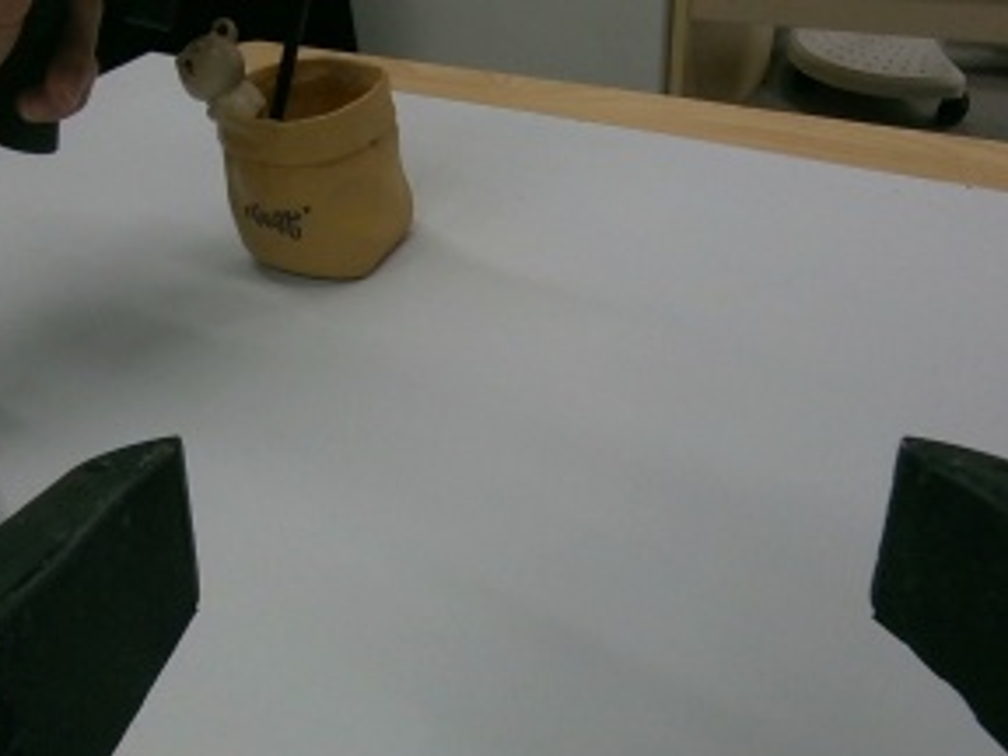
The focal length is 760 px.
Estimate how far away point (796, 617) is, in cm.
20.6
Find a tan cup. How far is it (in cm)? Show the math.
Location: (313, 166)
Edges: (230, 189), (398, 155)
Apparent size = √((398 - 230)² + (189 - 155)²) = 171 px
True size ≈ 7.6 cm
Distance = focal length · true size / apparent size = 760 · 7.6 / 171 = 33.8 cm
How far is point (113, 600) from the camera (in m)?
0.074
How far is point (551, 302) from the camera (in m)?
0.321
